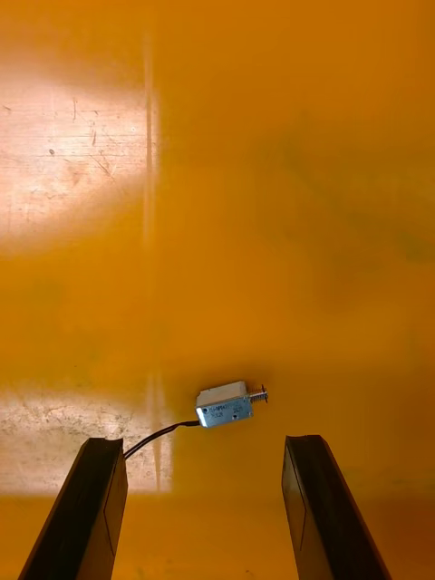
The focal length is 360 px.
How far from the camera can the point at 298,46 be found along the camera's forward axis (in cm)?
11.3

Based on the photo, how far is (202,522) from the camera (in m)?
0.16

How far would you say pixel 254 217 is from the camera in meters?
0.13

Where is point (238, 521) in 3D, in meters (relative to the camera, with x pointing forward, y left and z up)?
(0.162, -0.014, -0.111)

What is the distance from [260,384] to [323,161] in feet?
0.29

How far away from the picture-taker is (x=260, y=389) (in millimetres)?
142

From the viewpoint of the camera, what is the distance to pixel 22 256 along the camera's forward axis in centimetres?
12.9

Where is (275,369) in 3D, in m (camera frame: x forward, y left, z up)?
(0.142, -0.026, -0.035)

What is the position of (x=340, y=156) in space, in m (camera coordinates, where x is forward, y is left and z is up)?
(0.121, -0.045, 0.043)

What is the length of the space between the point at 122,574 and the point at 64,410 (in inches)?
3.65

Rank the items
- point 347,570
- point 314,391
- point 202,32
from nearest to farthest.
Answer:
1. point 347,570
2. point 202,32
3. point 314,391

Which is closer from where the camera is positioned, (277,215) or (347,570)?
(347,570)

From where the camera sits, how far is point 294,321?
137 millimetres

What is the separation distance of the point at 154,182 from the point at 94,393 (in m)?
0.09

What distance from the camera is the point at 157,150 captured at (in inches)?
4.74

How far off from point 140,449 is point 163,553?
0.06 meters

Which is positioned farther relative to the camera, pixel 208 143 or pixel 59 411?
pixel 59 411

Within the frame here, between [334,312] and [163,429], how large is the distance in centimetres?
8.5

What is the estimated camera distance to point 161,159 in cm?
12.1

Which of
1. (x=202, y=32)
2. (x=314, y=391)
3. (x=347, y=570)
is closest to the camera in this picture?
(x=347, y=570)

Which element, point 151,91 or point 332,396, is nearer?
point 151,91

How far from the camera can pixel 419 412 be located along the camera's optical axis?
148 mm

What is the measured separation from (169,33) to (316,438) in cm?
12.9
